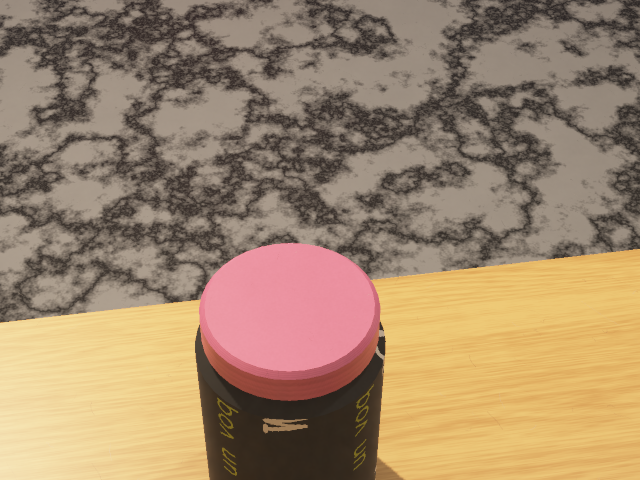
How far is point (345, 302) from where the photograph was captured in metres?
0.378

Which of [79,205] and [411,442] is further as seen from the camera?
[79,205]

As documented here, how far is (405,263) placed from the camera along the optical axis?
1385 millimetres

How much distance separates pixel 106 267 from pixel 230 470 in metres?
1.001

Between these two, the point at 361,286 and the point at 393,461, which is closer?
the point at 361,286

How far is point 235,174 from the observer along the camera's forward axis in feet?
4.918

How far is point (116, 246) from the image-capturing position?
4.600ft

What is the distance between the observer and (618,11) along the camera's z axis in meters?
1.780

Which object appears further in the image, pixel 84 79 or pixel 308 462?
pixel 84 79

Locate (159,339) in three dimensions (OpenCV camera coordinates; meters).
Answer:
(-0.073, 0.045, 0.507)

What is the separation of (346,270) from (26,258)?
3.496 feet

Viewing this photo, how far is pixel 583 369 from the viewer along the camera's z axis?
497 millimetres

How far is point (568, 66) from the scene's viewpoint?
5.497 feet

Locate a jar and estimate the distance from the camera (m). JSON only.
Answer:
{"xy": [290, 366], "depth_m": 0.359}

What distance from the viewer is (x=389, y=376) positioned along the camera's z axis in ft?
1.619

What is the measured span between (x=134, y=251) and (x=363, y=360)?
1.056 m

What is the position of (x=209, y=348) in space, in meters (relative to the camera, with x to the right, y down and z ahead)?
(-0.037, 0.036, 0.369)

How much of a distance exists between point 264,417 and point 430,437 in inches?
4.86
